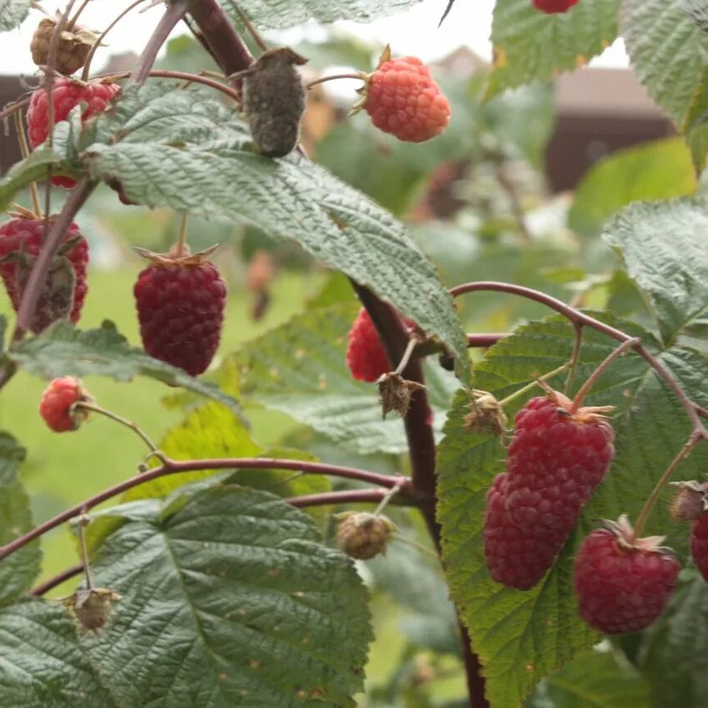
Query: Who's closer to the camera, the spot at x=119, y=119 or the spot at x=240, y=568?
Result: The spot at x=119, y=119
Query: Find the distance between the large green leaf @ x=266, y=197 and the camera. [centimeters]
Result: Approx. 32.4 centimeters
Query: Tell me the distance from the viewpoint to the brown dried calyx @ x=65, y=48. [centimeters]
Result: Approx. 36.7 centimeters
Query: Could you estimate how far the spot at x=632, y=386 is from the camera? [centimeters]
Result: Approx. 39.9 centimeters
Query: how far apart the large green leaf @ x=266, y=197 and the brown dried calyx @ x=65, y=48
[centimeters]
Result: Approx. 7.1 centimeters
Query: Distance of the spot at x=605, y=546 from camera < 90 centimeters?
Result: Yes
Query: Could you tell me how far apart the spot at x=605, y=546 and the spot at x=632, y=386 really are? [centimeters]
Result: Approx. 4.8 centimeters
